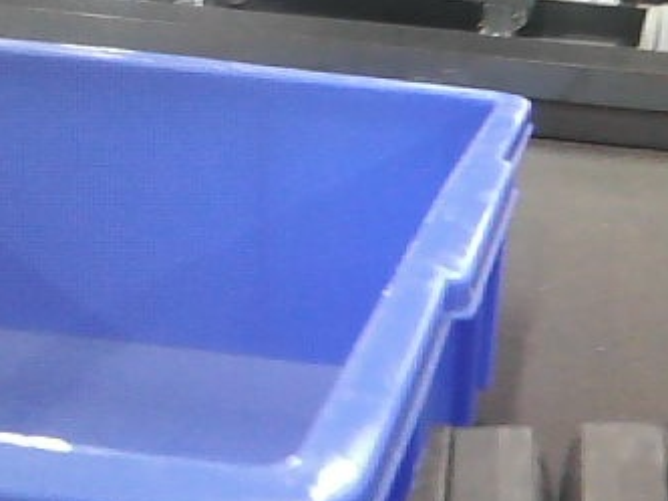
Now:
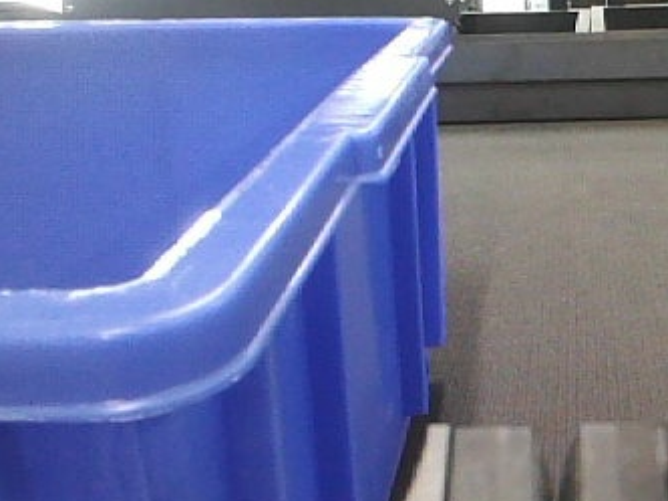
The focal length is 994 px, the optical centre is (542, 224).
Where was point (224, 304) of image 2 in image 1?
[355, 489]
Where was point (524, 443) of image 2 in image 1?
on the gripper
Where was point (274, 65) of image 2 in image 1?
[370, 122]
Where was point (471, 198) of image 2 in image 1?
[526, 222]
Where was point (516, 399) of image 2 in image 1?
[549, 451]
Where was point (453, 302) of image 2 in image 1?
[500, 338]
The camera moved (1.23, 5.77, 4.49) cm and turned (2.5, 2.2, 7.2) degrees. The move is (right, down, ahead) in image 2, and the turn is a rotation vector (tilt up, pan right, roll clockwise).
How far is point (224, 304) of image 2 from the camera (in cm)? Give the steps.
In image 1: (355, 489)
Lens distortion: small
Without the rotation = (355, 489) rotated by (-2.5, -2.2, -7.2) degrees = (351, 562)
Parallax in y = 562 - 304 = 258 px
Pixels from centre = 562 - 224 = 338 px
Depth = (focal length * move down - pixels from centre * move ahead) / parallax = (994 * 5.77 - 338 * 4.49) / 258 = (5735.38 - 1517.62) / 258 = 4217.76 / 258 = 16.3 cm
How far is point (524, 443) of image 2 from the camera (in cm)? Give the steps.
In image 1: it moves with the camera, so can't triangulate
Estimated depth: about 10.5 cm
